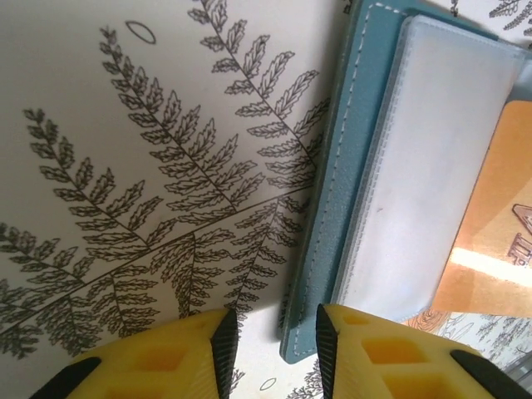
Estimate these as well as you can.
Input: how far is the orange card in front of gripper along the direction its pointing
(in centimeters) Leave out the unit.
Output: 3.7
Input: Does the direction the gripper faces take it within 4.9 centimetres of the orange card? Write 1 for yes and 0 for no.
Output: 0
